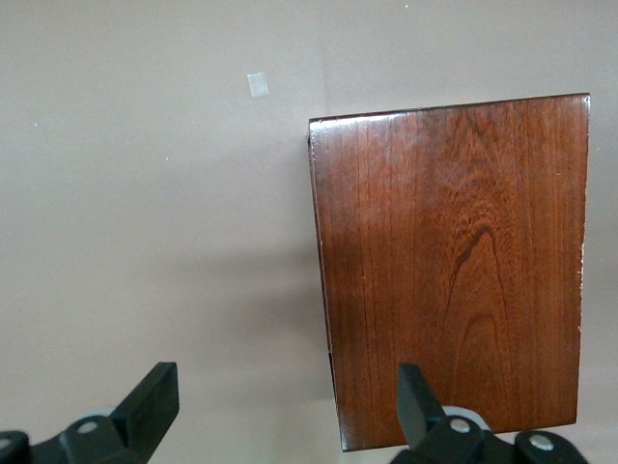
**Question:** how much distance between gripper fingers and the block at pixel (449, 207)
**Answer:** 9.8 in, roughly.

